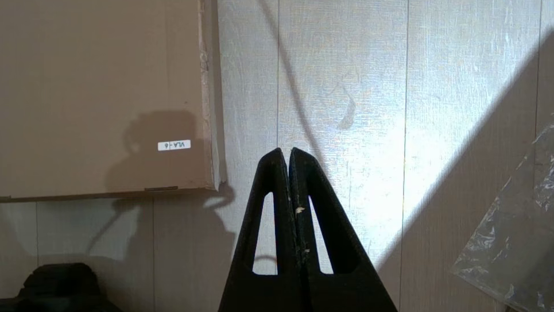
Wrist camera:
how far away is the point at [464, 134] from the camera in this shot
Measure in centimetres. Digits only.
67.7
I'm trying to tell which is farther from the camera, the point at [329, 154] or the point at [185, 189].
point at [329, 154]
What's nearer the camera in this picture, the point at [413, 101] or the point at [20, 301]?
point at [20, 301]
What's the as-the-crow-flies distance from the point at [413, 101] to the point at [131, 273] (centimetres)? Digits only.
58.7
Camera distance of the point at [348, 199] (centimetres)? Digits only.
65.3
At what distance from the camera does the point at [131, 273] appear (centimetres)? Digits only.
62.5
